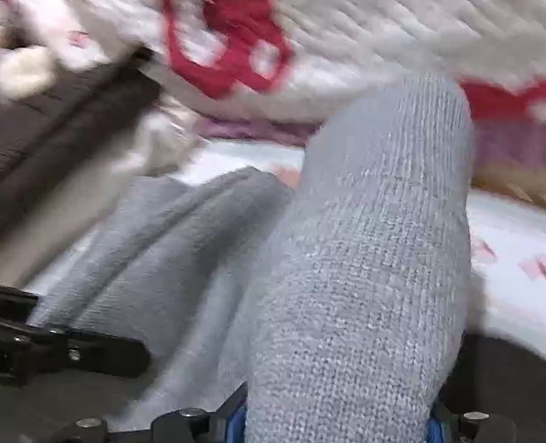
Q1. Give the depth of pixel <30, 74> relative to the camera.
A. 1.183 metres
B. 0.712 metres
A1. B. 0.712 metres

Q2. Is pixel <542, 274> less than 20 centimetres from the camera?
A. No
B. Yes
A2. A. No

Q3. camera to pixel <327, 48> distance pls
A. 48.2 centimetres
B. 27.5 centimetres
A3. A. 48.2 centimetres

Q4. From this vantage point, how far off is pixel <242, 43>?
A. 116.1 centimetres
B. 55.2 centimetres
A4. B. 55.2 centimetres

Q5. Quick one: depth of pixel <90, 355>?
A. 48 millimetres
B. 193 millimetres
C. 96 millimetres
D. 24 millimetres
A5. B. 193 millimetres

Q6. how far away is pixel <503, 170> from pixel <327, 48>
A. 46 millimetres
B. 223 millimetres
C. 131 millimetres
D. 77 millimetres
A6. B. 223 millimetres

